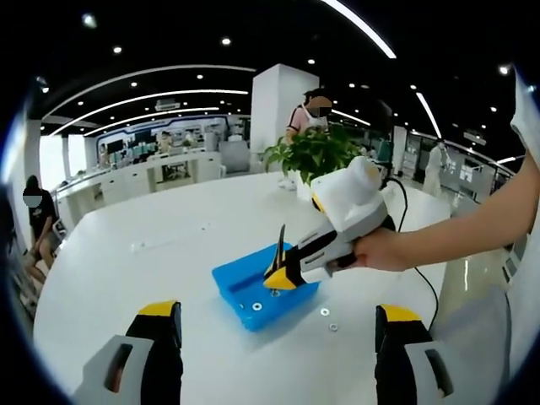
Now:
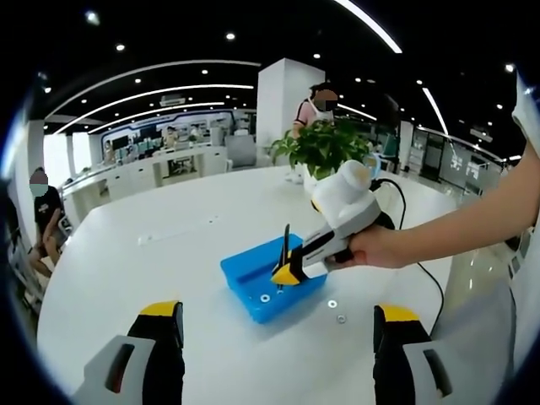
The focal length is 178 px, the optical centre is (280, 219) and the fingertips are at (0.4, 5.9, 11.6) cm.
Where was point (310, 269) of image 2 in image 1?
[310, 274]
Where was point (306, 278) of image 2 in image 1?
[303, 283]
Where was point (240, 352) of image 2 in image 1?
[234, 360]
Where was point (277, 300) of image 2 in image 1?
[269, 308]
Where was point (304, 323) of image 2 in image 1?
[296, 332]
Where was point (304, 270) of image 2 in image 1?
[302, 275]
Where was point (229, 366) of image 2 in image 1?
[223, 374]
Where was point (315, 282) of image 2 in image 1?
[309, 289]
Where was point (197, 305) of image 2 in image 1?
[190, 313]
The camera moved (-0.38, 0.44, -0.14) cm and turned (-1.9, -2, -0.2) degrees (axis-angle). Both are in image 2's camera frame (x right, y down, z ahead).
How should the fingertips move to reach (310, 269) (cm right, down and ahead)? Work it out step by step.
In image 1: (310, 274)
Lens distortion: small
Without the rotation = (310, 274) rotated by (1.9, 2, 0.2) degrees = (316, 268)
Disparity in x = 316 - 310 = 6 px, too small to triangulate
Estimated depth ≈ 21.8 cm
Right of the camera ≈ 3.9 cm
Down from the camera ≈ 6.4 cm
From the fingertips = (right, down, depth) - fingertips = (3.9, 6.4, 21.8) - (0.4, 5.9, 11.6) = (3.5, 0.5, 10.2) cm
Between the fingers? no
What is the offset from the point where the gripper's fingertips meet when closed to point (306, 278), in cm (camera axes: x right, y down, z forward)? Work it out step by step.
In image 1: (303, 283)
Lens distortion: small
Without the rotation = (303, 283) rotated by (1.9, 2, 0.2) degrees = (309, 277)
Disparity in x = 309 - 306 = 3 px, too small to triangulate
Estimated depth ≈ 23.9 cm
Right of the camera ≈ 3.8 cm
Down from the camera ≈ 8.4 cm
From the fingertips = (right, down, depth) - fingertips = (3.8, 8.4, 23.9) - (0.4, 5.9, 11.6) = (3.4, 2.5, 12.3) cm
Between the fingers? no
